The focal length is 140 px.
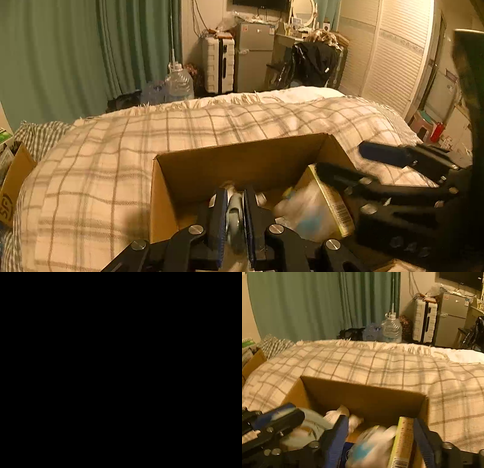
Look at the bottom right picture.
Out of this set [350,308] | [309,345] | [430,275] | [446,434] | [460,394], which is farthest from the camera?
[350,308]

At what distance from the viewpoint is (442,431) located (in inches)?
7.78

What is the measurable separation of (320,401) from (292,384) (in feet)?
0.41

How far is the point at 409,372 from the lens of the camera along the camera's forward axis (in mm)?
328

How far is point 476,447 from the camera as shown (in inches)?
5.38

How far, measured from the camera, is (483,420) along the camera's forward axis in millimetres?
163

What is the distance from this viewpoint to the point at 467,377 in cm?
25.0

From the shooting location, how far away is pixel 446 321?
147.8 centimetres

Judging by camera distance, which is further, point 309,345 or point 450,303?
point 450,303

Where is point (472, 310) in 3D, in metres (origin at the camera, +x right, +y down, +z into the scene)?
(1.549, -0.942, 1.389)

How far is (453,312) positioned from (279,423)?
6.425 feet

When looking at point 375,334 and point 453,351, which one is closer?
point 453,351

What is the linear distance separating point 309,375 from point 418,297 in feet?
5.97

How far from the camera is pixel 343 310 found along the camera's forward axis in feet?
6.95

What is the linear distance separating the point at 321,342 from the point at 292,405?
0.57 meters

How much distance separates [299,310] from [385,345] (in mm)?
1034

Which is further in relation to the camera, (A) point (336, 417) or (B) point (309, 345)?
(B) point (309, 345)

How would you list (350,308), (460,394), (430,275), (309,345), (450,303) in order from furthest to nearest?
(350,308)
(430,275)
(450,303)
(309,345)
(460,394)

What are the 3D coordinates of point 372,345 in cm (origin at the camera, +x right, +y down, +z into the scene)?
(3.9, -10.6, 59.3)

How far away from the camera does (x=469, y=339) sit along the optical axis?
0.95 metres

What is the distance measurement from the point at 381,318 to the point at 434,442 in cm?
226.2

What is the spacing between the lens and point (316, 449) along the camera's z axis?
0.07m

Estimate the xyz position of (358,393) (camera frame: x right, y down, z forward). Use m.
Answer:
(-0.006, 0.036, 0.207)
